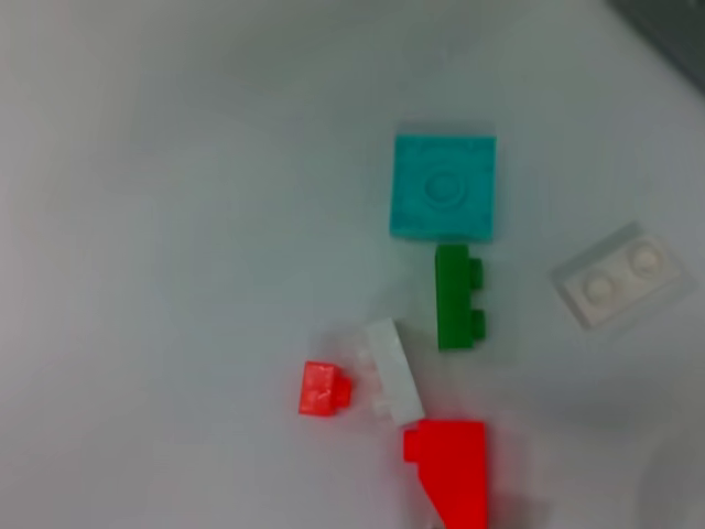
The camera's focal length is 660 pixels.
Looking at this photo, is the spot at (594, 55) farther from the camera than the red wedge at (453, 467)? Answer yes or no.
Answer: yes
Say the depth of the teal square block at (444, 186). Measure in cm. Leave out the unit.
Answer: 21.0
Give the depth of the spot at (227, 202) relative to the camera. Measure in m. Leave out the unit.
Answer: 0.224
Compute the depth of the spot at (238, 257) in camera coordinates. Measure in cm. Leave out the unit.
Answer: 22.0
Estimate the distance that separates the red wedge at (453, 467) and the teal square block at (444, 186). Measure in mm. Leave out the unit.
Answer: 85
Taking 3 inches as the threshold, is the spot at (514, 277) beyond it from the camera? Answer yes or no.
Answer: yes
